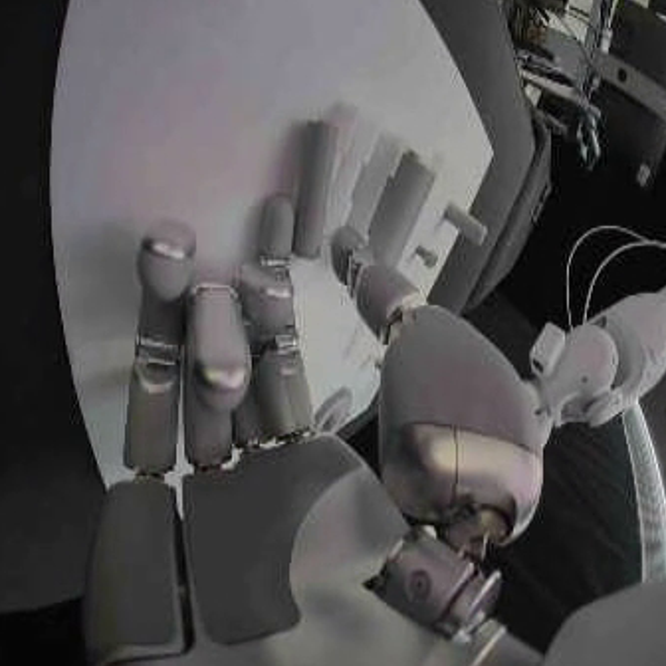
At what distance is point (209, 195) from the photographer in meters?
0.095

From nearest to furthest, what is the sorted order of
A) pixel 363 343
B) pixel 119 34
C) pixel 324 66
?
pixel 119 34 → pixel 324 66 → pixel 363 343

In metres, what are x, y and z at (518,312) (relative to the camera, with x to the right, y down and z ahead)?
(1.744, -0.104, 2.182)

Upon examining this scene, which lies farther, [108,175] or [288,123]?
[288,123]

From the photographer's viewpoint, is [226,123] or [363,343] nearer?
[226,123]

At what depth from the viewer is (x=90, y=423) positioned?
0.355 ft

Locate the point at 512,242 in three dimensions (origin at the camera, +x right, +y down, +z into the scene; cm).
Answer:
(73.9, -27.0, 92.7)

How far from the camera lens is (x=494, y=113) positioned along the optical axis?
0.231 meters

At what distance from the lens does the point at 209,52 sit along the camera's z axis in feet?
0.206

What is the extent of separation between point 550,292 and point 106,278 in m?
2.815

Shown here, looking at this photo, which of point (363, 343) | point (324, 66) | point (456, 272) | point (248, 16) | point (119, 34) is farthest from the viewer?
point (456, 272)

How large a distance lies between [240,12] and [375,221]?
0.358 ft

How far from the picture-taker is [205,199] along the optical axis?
0.309 feet

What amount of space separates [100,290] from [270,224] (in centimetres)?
7.9

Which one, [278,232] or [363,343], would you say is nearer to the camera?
[278,232]

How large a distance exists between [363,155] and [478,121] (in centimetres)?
17.6

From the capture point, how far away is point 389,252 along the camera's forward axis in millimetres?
151

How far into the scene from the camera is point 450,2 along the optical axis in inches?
4.31

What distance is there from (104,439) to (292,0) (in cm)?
20.3

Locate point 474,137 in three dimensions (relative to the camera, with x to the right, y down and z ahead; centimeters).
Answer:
(14.6, -15.1, 21.6)

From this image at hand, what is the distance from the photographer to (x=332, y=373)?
27.1cm

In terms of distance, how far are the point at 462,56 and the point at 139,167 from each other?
0.224 metres

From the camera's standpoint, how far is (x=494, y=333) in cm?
184.0
